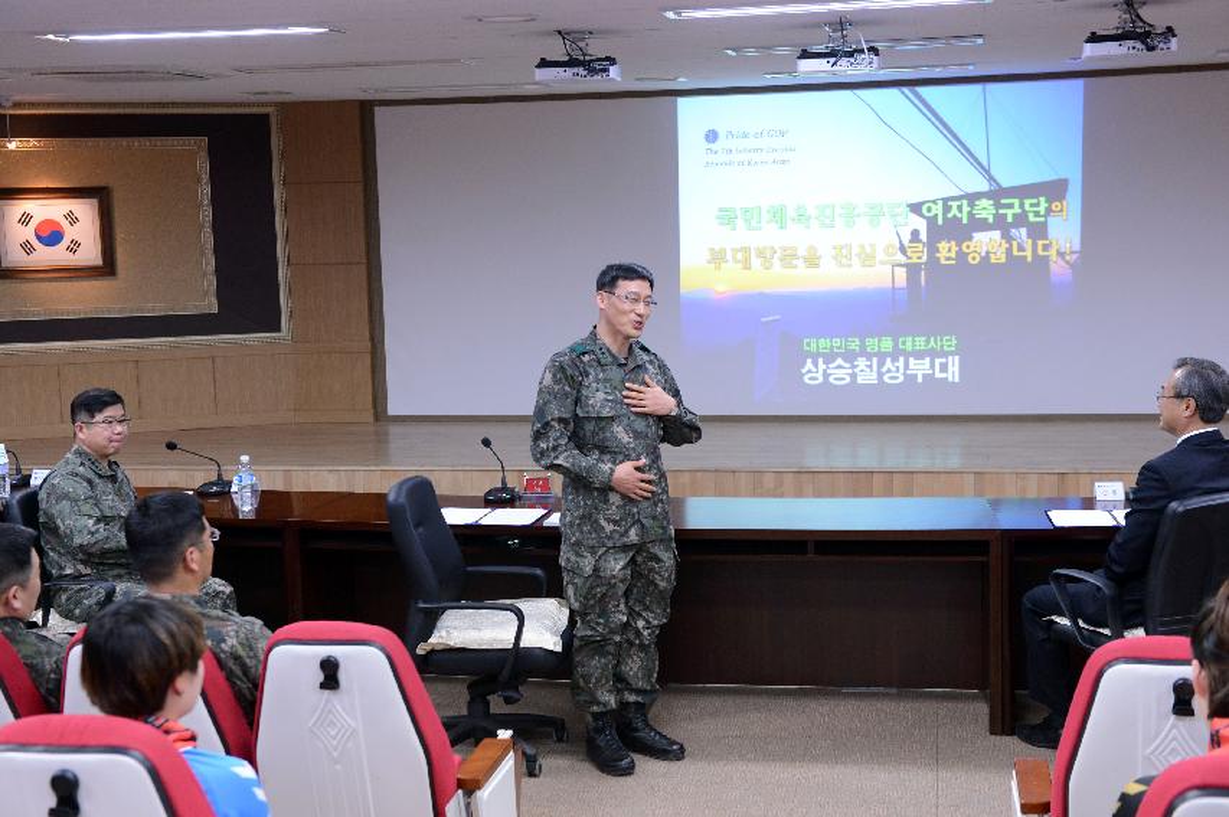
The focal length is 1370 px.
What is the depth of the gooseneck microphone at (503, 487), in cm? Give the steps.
Opposite edges: (487, 436), (491, 505)
True size across the line of sight ≈ 26.0 cm
Size in pixels = √((491 - 487)² + (505 - 436)²) = 69 px
Distance = focal length · true size / size in pixels = 1370 · 26.0 / 69 = 516.2 cm
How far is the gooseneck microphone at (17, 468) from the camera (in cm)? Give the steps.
Opposite edges: (16, 452), (21, 490)
True size across the line of sight ≈ 16.1 cm
Size in pixels = √((21 - 16)² + (490 - 452)²) = 38 px
Distance = focal length · true size / size in pixels = 1370 · 16.1 / 38 = 580.4 cm
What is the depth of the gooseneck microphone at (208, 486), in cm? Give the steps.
Opposite edges: (175, 440), (214, 497)
True size across the line of sight ≈ 27.8 cm
Size in pixels = √((214 - 175)² + (497 - 440)²) = 69 px
Distance = focal length · true size / size in pixels = 1370 · 27.8 / 69 = 552.0 cm
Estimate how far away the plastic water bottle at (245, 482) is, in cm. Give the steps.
Opposite edges: (245, 454), (245, 518)
True size across the line of sight ≈ 24.2 cm
Size in pixels = 518 - 454 = 64 px
Distance = focal length · true size / size in pixels = 1370 · 24.2 / 64 = 518.0 cm
